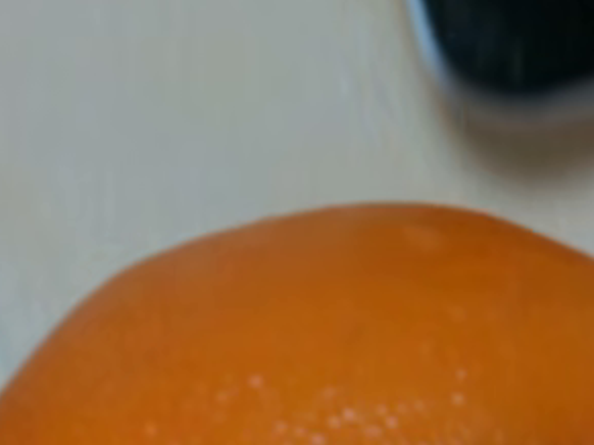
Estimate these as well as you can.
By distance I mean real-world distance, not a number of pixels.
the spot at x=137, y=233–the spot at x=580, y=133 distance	7 cm
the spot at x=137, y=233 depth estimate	20 cm
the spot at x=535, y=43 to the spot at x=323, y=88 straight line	3 cm
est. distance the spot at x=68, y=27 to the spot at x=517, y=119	7 cm
